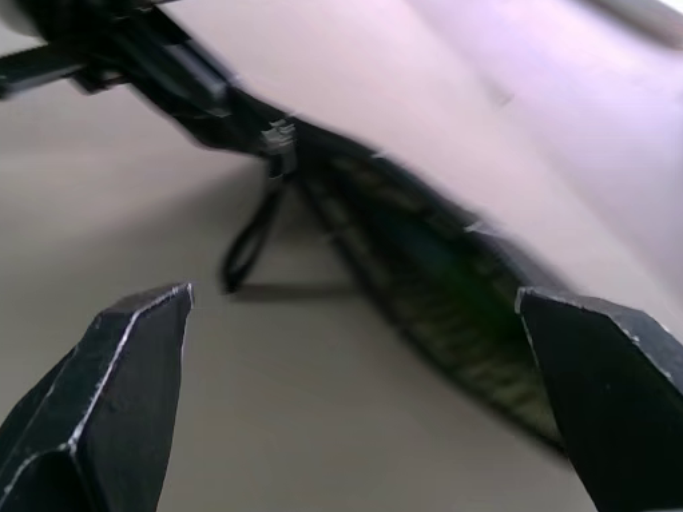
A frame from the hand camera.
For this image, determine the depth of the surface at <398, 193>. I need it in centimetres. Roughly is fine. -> 18 cm
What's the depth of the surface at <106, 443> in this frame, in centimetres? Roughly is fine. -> 6 cm
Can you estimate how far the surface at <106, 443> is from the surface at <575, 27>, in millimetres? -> 524 mm
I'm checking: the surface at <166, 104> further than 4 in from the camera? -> yes
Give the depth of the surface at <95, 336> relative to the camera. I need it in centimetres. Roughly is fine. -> 7 cm
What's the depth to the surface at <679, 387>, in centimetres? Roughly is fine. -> 7 cm
